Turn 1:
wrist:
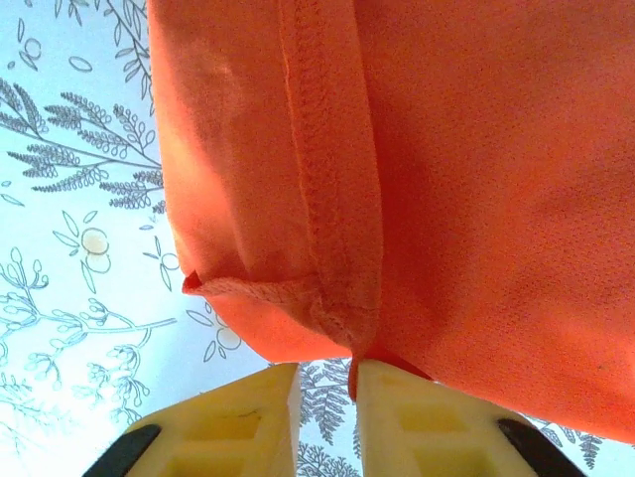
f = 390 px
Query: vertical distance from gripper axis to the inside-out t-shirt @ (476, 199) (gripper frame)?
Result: You need 31 millimeters up.
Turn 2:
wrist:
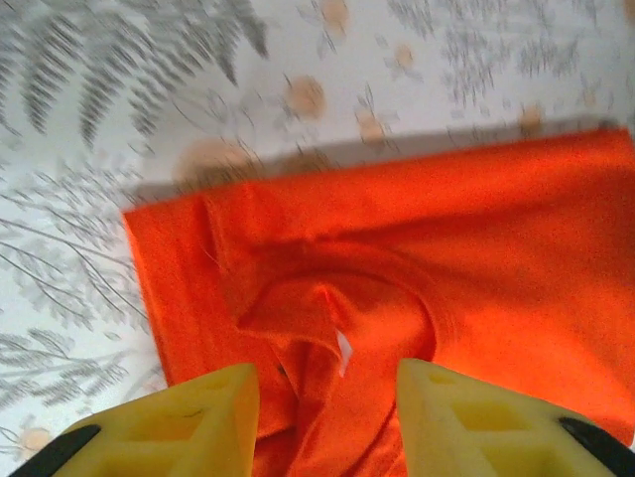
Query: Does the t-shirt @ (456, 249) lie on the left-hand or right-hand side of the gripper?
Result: Right, judging by the image.
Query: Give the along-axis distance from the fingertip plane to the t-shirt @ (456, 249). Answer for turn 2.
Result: 106 millimeters more.
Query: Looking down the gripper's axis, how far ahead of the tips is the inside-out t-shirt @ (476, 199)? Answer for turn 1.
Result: 44 millimeters more.
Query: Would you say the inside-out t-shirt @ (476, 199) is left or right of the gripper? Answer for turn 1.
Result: I'm going with right.
